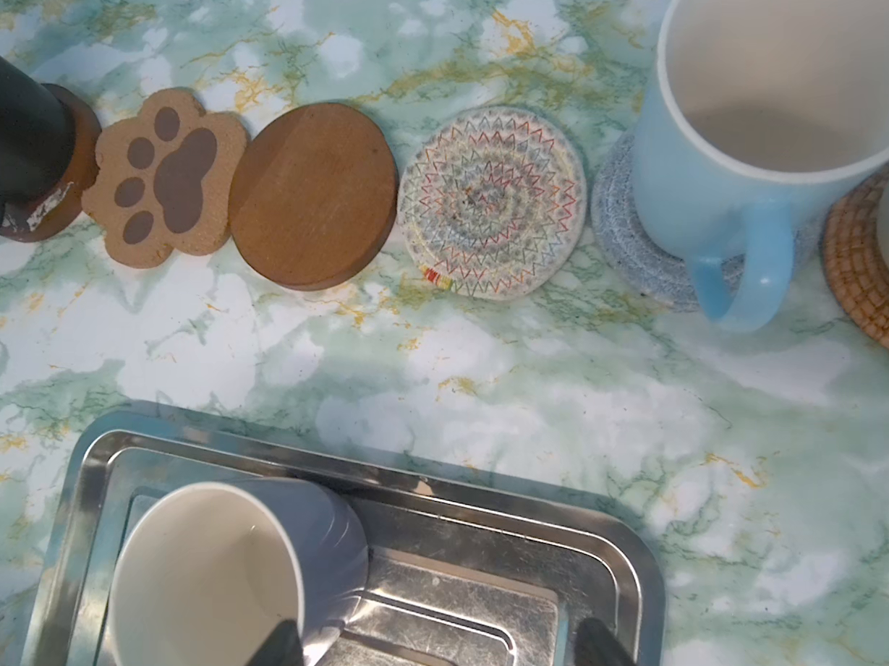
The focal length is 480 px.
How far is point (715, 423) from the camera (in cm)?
23.9
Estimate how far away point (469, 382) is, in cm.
26.7
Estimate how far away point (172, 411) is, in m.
0.30
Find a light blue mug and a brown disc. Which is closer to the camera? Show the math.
Light blue mug: at (810, 41), depth ≈ 18.2 cm
Brown disc: at (313, 194), depth ≈ 29.5 cm
Compare the depths: 18.2 < 29.5
Closer: light blue mug
